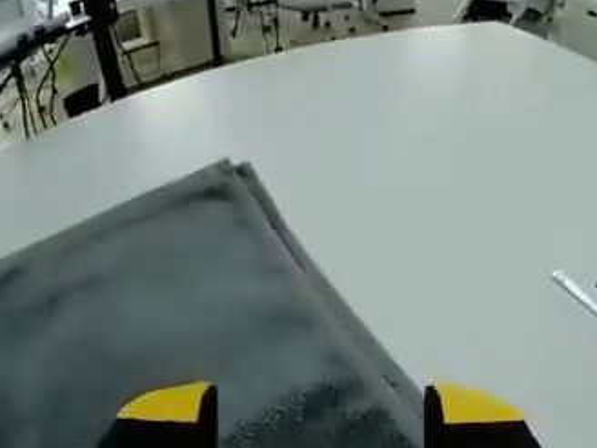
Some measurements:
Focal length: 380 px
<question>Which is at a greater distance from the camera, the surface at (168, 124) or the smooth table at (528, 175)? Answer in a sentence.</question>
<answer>My answer is the surface at (168, 124).</answer>
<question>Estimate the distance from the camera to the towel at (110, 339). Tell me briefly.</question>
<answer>7.4 inches from the camera.</answer>
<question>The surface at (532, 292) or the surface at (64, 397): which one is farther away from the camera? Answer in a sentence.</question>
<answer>That would be the surface at (532, 292).</answer>
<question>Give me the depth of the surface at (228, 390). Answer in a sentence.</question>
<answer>The depth is 6.5 inches.</answer>
